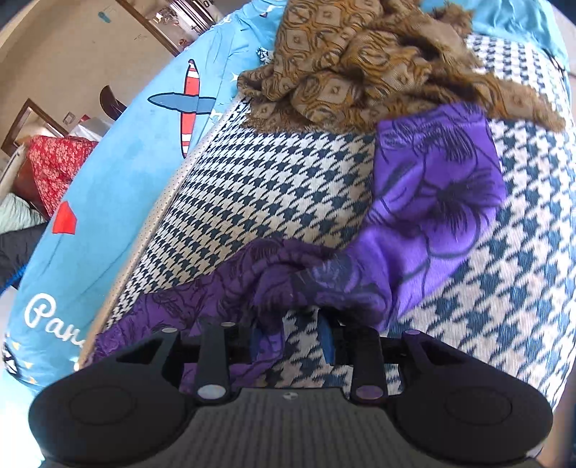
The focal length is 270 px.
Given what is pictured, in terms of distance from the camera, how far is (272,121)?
0.34 metres

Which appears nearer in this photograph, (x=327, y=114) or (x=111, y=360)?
(x=111, y=360)

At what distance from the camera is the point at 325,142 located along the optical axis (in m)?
0.27

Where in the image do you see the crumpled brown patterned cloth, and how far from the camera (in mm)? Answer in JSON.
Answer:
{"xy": [360, 72], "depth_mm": 207}

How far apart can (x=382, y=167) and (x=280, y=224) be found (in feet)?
0.35

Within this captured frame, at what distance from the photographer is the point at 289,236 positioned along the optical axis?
9.28 inches

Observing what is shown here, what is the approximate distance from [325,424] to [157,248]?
375 mm

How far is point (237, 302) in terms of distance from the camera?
188 millimetres

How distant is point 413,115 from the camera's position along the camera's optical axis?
177 mm

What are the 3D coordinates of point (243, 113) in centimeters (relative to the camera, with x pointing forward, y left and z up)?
(42.5, 8.1, 24.0)

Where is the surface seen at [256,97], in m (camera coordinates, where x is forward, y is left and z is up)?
(0.368, 0.051, 0.239)

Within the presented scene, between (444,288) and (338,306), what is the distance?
0.08 metres

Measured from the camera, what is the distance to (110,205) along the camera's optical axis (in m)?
0.38

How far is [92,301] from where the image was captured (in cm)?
37.4

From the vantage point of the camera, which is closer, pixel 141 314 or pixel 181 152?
pixel 141 314

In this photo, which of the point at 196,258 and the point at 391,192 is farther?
the point at 196,258

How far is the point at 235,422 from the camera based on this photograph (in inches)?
1.82

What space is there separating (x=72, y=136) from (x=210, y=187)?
1.07 metres
